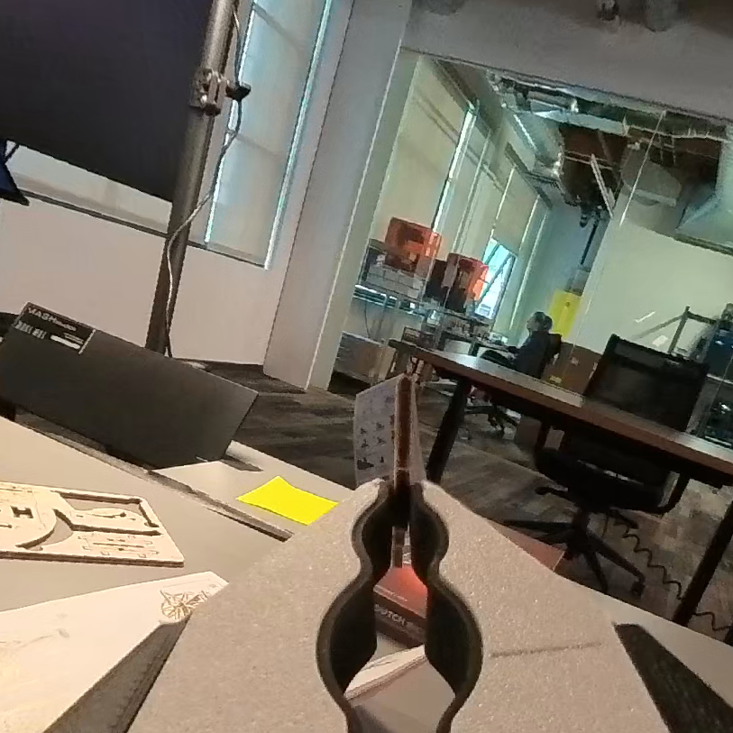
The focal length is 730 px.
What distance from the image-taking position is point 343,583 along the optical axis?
99 millimetres

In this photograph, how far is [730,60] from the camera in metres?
4.73

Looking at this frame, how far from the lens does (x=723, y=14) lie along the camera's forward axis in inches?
187.94

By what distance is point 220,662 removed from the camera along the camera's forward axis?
0.09 m

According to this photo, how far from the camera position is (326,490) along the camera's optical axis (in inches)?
23.82

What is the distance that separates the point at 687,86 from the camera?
15.818 feet

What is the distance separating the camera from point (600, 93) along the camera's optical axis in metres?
5.04

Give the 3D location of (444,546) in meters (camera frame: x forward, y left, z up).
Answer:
(0.109, -0.012, -0.029)

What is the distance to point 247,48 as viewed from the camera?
5.07 metres

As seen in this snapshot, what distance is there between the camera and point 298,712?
0.08m
